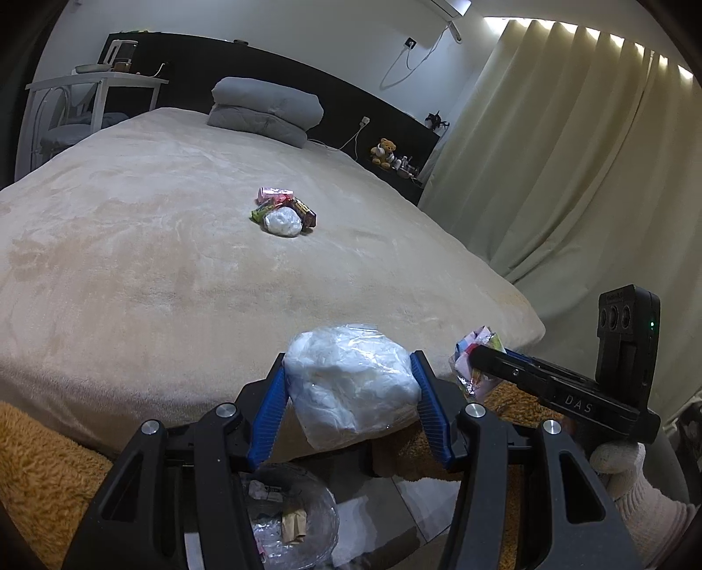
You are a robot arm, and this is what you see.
1. What depth would a depth sensor at the camera report for point column 186, row 239? I need it in inches.
11.2 in
2. depth of the white crumpled plastic bag at pixel column 351, row 381
I need it in inches.
4.0 in
3. Tell me the distance between the camera and the brown wrapper at pixel column 303, row 209. I need it in inches.
16.9 in
4. What's the camera depth reading for the beige bed at pixel column 153, row 262? I need it in inches.
8.9 in
5. what is distance of point column 242, row 325 to the camera
I need it in inches.
10.0 in
